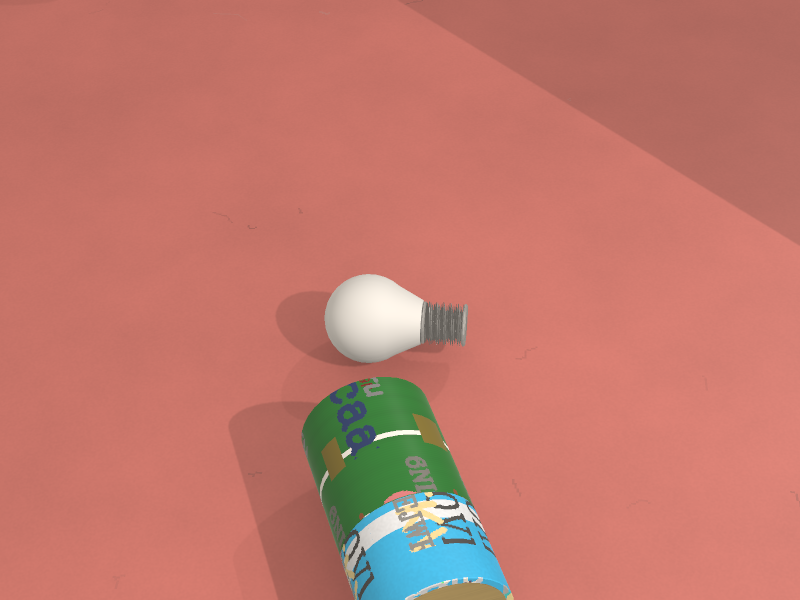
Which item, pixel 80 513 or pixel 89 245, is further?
pixel 89 245

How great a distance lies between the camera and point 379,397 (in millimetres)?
326

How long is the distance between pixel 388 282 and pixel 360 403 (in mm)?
54

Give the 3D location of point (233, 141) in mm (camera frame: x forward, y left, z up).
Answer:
(451, 55, 52)

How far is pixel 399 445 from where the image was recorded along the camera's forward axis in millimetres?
315

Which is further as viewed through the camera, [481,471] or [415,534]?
[481,471]

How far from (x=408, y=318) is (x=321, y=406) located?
47 mm

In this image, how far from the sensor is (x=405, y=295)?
369mm

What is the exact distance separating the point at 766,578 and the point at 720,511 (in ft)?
0.070

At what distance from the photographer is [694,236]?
415mm

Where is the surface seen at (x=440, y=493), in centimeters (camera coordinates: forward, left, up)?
(30.7, -0.9, -4.3)

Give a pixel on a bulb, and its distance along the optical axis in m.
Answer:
(387,319), 0.363 m

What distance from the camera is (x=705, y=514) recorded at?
0.341 meters

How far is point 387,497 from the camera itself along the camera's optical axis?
30.6 cm

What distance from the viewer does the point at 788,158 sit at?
1.447 ft

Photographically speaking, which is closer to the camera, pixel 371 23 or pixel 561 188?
pixel 561 188

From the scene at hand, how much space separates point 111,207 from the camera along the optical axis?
0.428 meters

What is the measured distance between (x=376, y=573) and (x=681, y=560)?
0.081 meters
